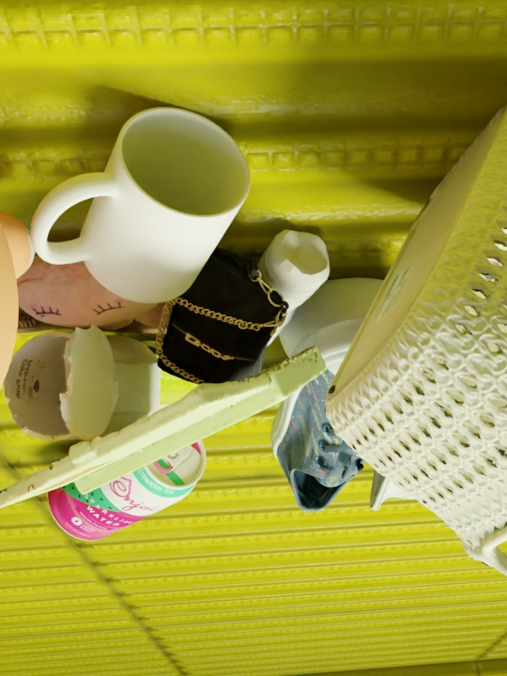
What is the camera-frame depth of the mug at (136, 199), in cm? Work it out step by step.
Opposite edges: (210, 120), (100, 285)
Physical span across the line of sight: about 11.1 cm
Apparent span = sqrt((210 - 100)^2 + (285 - 120)^2) = 198 px
Focal length: about 860 px
Distance from the camera = focal length * physical span / apparent span = 860 * 11.1 / 198 = 48.2 cm
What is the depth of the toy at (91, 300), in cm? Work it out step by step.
Opposite edges: (17, 288), (161, 305)
Physical span across the line of sight: about 10.0 cm
Apparent span = sqrt((161 - 17)^2 + (305 - 288)^2) = 145 px
Distance from the camera = focal length * physical span / apparent span = 860 * 10.0 / 145 = 59.3 cm
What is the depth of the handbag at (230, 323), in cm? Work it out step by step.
Opposite edges: (251, 258), (188, 382)
Physical span across the line of sight: about 9.5 cm
Apparent span = sqrt((251 - 188)^2 + (382 - 258)^2) = 139 px
Distance from the camera = focal length * physical span / apparent span = 860 * 9.5 / 139 = 58.8 cm
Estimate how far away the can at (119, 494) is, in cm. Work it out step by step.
Opposite edges: (51, 515), (206, 464)
Physical span across the line of sight: about 15.9 cm
Apparent span = sqrt((206 - 51)^2 + (515 - 464)^2) = 163 px
Distance from the camera = focal length * physical span / apparent span = 860 * 15.9 / 163 = 83.9 cm
